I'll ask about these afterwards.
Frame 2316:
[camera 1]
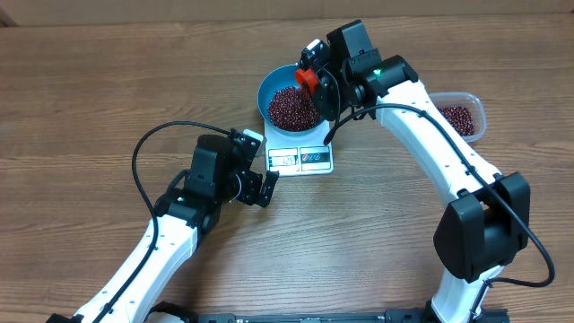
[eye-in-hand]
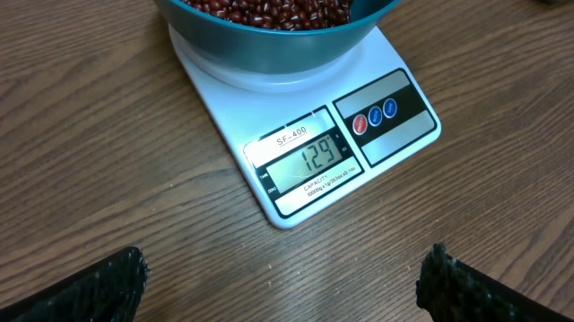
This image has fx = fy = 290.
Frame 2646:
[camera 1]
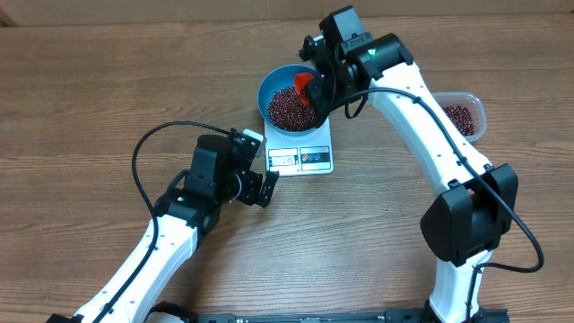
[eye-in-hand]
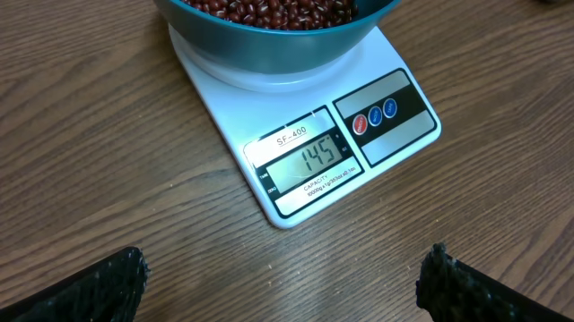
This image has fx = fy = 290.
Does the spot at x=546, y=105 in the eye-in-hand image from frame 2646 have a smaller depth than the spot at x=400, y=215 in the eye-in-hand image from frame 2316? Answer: No.
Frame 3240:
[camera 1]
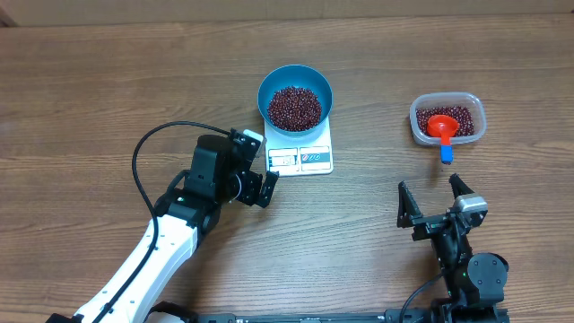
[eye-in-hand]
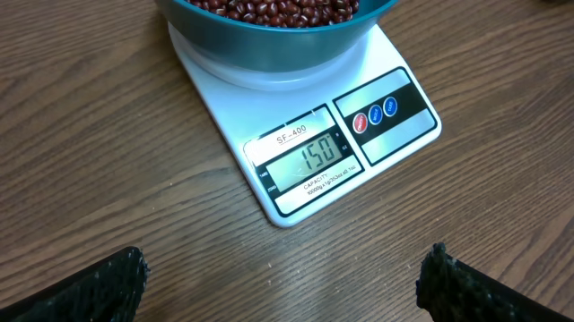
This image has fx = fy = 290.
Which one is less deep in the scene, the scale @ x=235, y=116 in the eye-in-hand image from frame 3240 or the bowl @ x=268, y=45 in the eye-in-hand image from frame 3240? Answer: The bowl.
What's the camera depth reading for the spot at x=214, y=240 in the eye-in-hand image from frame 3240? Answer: Approximately 19.4 cm.
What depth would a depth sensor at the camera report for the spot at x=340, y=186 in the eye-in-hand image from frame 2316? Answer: Approximately 20.1 cm.
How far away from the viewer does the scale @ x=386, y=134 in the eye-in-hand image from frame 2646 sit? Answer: Approximately 21.4 cm.
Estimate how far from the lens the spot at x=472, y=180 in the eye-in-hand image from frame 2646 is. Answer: Approximately 23.1 cm.
